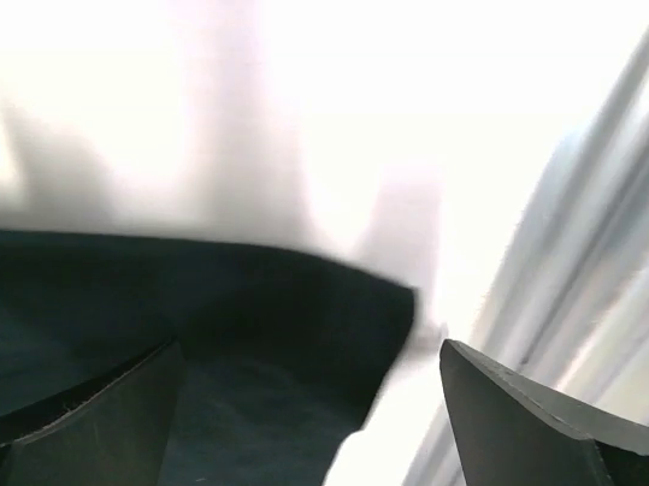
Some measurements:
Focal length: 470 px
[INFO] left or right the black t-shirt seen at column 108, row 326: Left.
